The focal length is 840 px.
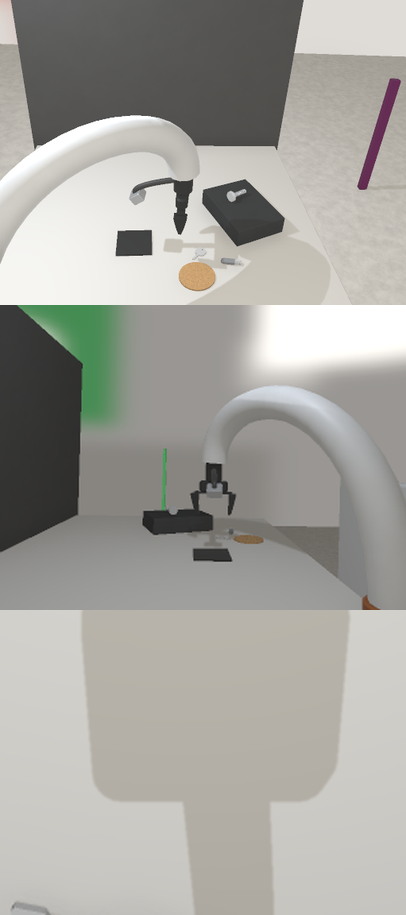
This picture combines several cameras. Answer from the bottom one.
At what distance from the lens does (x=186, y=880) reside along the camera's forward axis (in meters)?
0.19

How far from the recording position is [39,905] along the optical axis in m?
0.19

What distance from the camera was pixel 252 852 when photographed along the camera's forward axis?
7.17 inches

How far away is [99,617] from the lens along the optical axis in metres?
0.15
